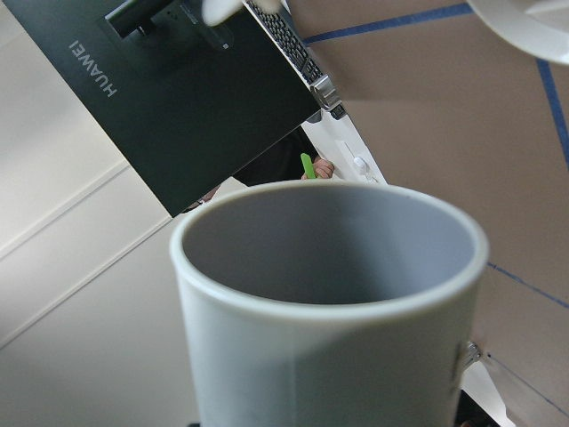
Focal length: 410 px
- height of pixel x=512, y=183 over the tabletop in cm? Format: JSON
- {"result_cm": 0.0}
